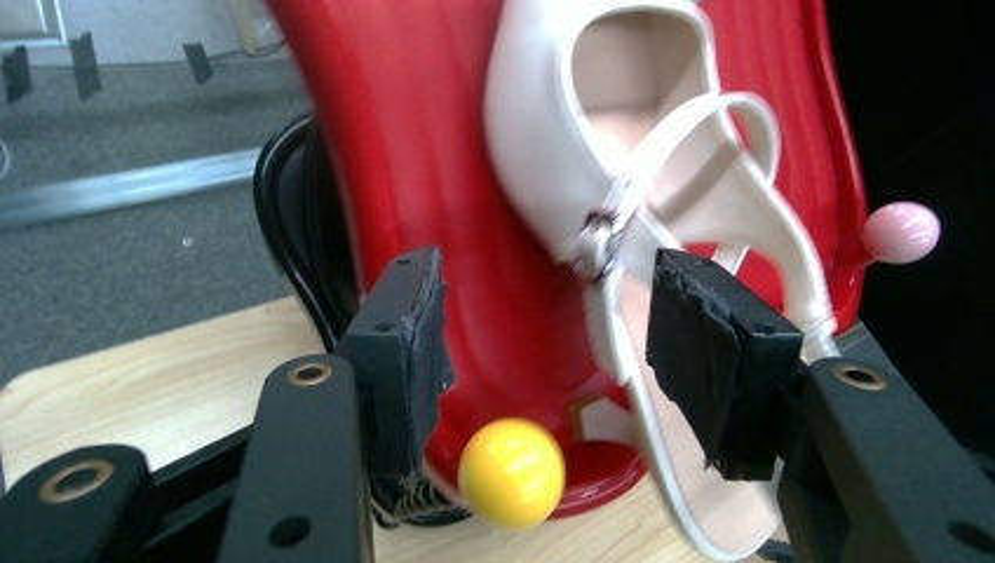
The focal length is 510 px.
width of the yellow ball at (512, 470)? Answer: around 3.1 centimeters
Tell me how far into the scene the yellow ball at (512, 470) sits, measured from the camera. Answer: around 14.3 centimeters
